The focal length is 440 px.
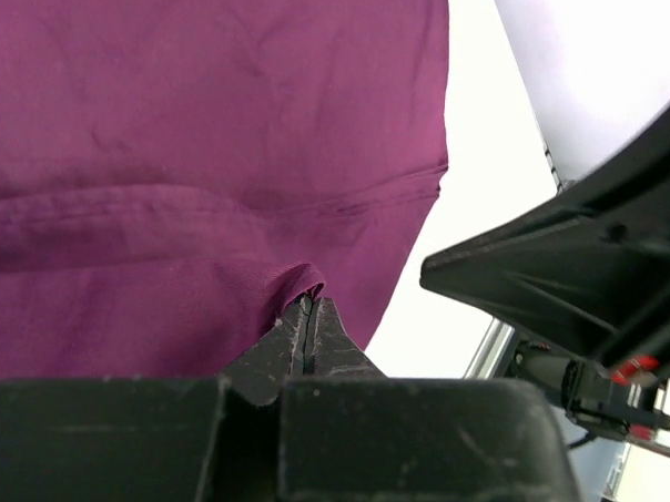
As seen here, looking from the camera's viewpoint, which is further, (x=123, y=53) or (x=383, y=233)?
(x=383, y=233)

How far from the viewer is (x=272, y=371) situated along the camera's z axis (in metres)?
0.082

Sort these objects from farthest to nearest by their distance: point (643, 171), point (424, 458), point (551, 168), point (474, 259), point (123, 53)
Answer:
point (551, 168)
point (123, 53)
point (474, 259)
point (643, 171)
point (424, 458)

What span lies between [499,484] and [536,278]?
0.166 metres

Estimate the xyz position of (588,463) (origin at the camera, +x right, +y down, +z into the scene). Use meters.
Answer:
(0.418, 0.351, 0.708)

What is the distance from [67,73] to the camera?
199mm

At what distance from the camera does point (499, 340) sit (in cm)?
48.1

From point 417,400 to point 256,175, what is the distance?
25.0 centimetres

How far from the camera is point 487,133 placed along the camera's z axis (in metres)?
0.443

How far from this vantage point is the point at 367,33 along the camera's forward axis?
324 millimetres

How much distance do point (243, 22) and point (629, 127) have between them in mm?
490

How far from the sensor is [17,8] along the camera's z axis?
18.4cm

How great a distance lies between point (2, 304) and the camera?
0.585 feet

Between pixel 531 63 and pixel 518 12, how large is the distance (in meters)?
0.065

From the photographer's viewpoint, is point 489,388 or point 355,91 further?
point 355,91

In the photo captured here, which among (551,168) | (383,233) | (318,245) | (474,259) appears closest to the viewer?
(474,259)

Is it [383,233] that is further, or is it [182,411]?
[383,233]

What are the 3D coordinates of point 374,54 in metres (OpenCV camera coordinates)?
(0.030, -0.148, 0.330)

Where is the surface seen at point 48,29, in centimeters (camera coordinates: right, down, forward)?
(-12.7, -9.9, 19.2)

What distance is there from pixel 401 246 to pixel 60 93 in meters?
0.244

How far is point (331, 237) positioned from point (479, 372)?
0.260m

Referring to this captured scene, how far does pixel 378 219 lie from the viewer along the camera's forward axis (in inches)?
13.21

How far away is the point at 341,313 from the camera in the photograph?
30.0 cm
